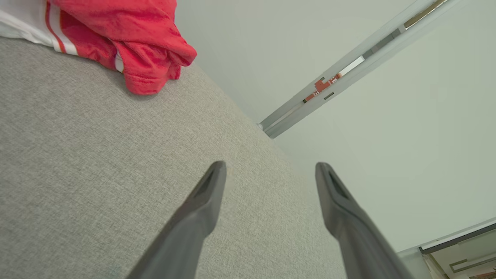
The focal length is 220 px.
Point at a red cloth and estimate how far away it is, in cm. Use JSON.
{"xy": [110, 26], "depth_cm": 20.0}
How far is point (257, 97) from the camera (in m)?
0.740
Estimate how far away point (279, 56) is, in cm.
66.4
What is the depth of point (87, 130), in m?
0.181
